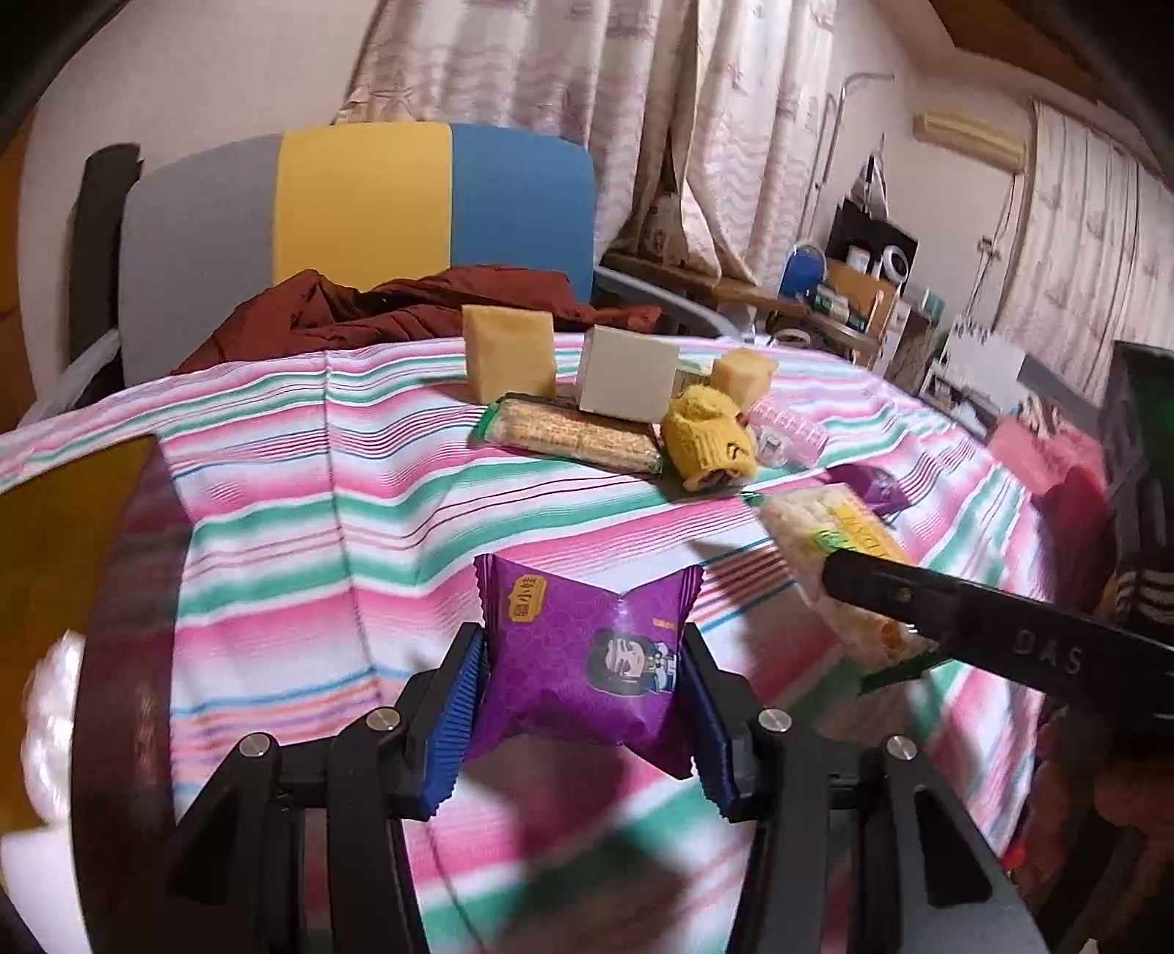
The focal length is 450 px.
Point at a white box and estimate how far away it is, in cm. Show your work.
Pixel: (625, 369)
Endpoints: (578, 365), (673, 384)
Apparent size = √((673 - 578)² + (384 - 365)²) = 97 px
True size ≈ 5.5 cm
Distance = focal length · true size / apparent size = 450 · 5.5 / 97 = 25.5 cm
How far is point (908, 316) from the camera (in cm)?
196.1
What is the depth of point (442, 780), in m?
0.072
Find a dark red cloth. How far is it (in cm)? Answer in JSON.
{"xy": [307, 312], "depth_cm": 45.8}
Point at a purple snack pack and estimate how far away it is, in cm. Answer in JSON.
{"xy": [580, 660], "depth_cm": 9.5}
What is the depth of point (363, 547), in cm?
17.9
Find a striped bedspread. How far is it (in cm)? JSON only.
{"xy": [336, 492], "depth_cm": 19.9}
